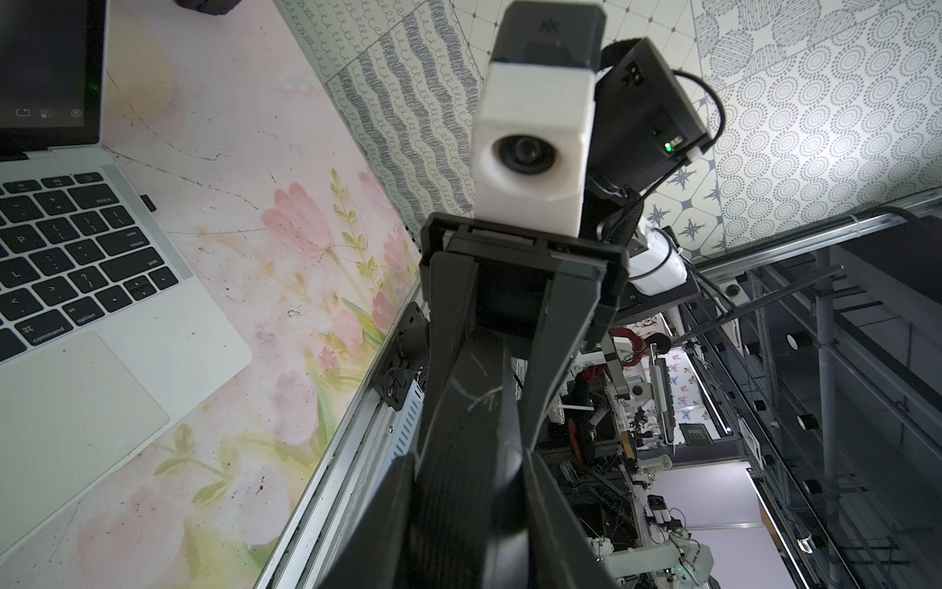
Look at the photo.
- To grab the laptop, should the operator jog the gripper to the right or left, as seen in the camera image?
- left
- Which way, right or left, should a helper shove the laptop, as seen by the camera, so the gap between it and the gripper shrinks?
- right
